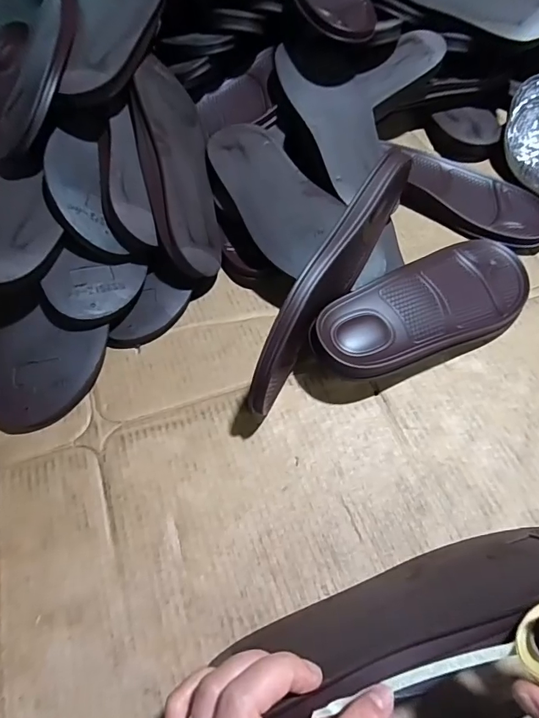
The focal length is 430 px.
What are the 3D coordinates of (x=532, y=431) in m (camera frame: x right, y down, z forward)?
(0.219, 0.060, 0.361)

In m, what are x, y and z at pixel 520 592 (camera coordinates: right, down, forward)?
(0.128, 0.120, 0.223)

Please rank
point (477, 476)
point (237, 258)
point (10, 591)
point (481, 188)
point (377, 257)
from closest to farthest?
point (10, 591) < point (477, 476) < point (377, 257) < point (237, 258) < point (481, 188)

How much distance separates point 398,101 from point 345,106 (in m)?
0.079

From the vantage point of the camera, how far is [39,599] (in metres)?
0.297

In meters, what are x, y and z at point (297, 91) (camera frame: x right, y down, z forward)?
(0.033, -0.311, 0.504)

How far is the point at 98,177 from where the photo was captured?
0.420 meters

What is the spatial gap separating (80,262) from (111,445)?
0.565ft

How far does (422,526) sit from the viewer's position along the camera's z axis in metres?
0.323

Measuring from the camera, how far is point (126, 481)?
341 mm

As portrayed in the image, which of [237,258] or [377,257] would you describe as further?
[237,258]

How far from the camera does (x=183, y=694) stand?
217 millimetres

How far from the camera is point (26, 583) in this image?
301mm

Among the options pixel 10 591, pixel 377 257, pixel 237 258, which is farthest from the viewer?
pixel 237 258

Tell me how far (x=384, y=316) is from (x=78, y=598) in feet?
1.041

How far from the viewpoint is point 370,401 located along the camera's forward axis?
1.233 ft

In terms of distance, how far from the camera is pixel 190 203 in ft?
1.420

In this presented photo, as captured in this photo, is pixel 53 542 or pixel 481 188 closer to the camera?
pixel 53 542

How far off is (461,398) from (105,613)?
321 mm

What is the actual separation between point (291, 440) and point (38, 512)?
0.202 metres

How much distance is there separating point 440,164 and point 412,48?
0.151m

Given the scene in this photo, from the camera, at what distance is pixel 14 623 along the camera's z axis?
288 millimetres

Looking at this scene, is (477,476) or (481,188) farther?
(481,188)
